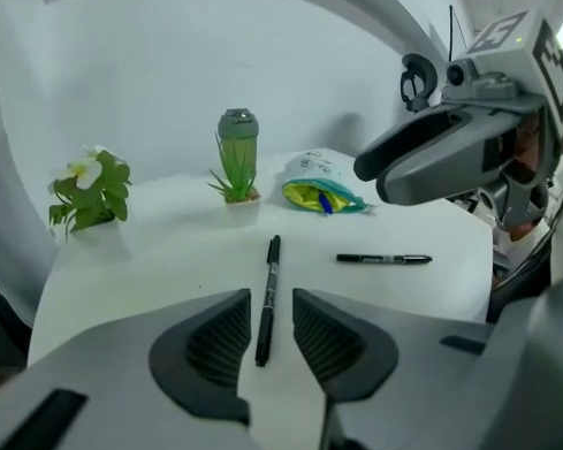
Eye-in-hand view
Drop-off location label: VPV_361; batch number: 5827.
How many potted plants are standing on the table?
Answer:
There are two potted plants on the table.
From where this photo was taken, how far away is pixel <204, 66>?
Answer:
33.5 cm
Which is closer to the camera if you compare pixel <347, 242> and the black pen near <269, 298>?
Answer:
the black pen near <269, 298>
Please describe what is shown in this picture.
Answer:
The picture shows a white table holding two black pens, two small potted plants, a green bottle and a teal and yellow pouch, with a gripper in the foreground and another robotic gripper at the right.
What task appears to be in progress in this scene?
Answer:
A robot appears to be preparing to pick up a pen from the table.
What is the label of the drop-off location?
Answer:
The label is VPV_361.
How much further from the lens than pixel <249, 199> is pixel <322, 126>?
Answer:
44.0 cm
